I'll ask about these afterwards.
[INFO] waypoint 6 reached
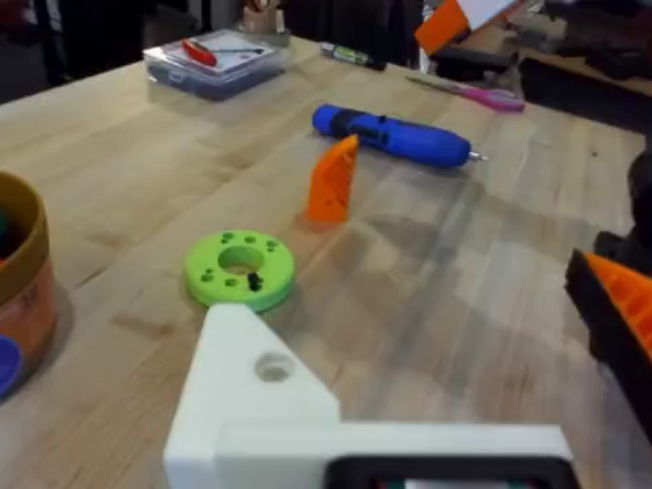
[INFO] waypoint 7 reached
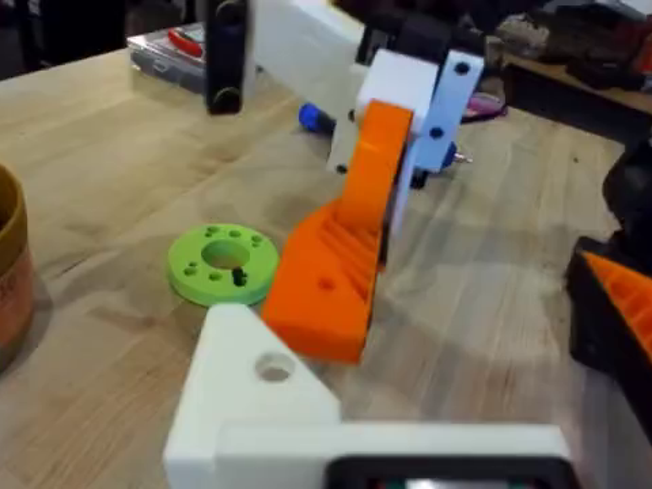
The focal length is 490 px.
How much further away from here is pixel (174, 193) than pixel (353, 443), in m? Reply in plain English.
Behind pixel (353, 443), at a greater camera distance, sits pixel (174, 193), by 0.41 metres.

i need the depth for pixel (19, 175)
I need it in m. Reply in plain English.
The camera is separated from pixel (19, 175) by 0.47 metres.

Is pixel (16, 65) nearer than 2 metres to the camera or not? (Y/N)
N.

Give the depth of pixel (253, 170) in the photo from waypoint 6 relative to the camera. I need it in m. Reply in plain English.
The camera sees pixel (253, 170) in the photo from waypoint 6 at a depth of 0.57 metres.

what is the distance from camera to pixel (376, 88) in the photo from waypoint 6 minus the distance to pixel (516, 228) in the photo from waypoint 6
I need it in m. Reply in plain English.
The camera's distance to pixel (376, 88) in the photo from waypoint 6 is greater than its distance to pixel (516, 228) in the photo from waypoint 6 by 0.29 metres.

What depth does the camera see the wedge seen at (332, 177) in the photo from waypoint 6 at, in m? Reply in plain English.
The wedge seen at (332, 177) in the photo from waypoint 6 lies at roughly 0.47 metres from the camera.

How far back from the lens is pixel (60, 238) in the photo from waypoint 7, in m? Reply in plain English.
Pixel (60, 238) in the photo from waypoint 7 lies at roughly 0.41 metres from the camera.

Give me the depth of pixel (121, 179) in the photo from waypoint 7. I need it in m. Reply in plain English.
The distance between the camera and pixel (121, 179) in the photo from waypoint 7 comes out to 0.49 metres.

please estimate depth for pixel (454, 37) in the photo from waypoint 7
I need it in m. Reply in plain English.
Looking through the camera, pixel (454, 37) in the photo from waypoint 7 is about 0.26 metres away.

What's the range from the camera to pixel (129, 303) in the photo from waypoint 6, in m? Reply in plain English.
The camera sees pixel (129, 303) in the photo from waypoint 6 at a depth of 0.38 metres.

